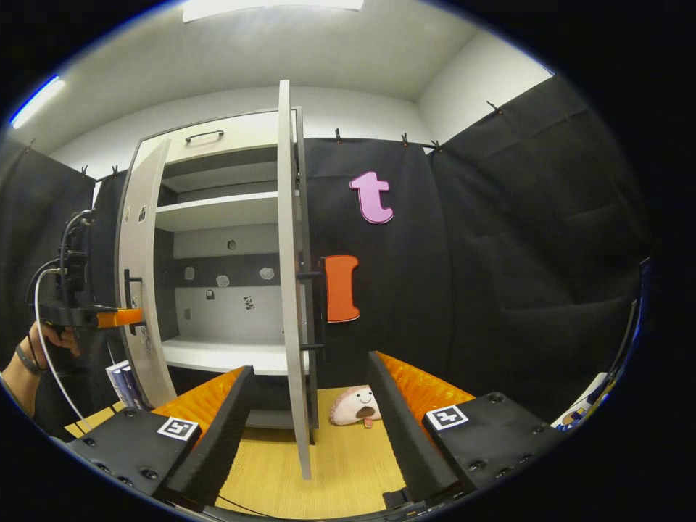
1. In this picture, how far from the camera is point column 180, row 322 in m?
0.48
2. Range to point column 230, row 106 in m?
0.98
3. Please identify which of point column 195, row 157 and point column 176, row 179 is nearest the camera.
point column 195, row 157
